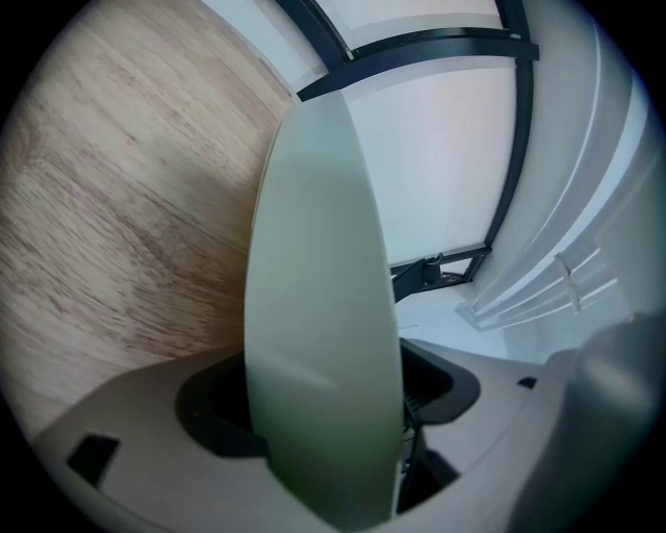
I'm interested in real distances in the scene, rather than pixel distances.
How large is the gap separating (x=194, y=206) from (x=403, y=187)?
3.112 ft

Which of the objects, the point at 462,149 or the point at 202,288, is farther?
the point at 462,149

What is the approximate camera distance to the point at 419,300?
6.745ft

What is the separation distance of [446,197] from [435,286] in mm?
1528

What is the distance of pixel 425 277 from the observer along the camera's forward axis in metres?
0.967

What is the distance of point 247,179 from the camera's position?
0.365 ft

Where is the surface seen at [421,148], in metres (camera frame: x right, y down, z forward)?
(0.407, -0.556, 0.572)

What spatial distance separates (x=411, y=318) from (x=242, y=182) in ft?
7.985

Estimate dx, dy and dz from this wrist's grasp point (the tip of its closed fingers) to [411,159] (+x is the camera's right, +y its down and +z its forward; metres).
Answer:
(0.367, -0.579, 0.522)

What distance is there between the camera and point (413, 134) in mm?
524

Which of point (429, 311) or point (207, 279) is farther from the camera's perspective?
point (429, 311)

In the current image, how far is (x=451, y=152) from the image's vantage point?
1.828ft

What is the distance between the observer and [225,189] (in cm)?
9.3

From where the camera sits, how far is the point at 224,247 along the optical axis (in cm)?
8.8

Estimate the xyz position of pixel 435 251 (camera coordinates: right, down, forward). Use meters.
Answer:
(0.949, -0.154, 1.327)

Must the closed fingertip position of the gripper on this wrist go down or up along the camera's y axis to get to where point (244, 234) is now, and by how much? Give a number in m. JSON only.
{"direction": "up", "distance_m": 0.077}

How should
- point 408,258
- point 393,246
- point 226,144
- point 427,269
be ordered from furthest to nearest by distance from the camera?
1. point 408,258
2. point 393,246
3. point 427,269
4. point 226,144

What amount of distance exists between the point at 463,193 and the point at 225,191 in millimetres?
1157

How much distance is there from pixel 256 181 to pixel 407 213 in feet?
3.420

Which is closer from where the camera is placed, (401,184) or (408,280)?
(401,184)

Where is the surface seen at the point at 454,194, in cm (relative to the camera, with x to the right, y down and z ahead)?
(72.8, -44.8, 77.0)

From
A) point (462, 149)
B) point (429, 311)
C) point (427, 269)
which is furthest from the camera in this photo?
point (429, 311)

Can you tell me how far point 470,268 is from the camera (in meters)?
1.496

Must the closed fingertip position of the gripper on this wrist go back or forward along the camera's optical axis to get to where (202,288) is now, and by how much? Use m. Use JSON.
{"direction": "back", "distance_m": 0.038}

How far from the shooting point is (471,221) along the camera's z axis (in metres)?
0.941

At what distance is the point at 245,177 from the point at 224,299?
0.097 metres

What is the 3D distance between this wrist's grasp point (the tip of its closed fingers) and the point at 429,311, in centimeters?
239.1
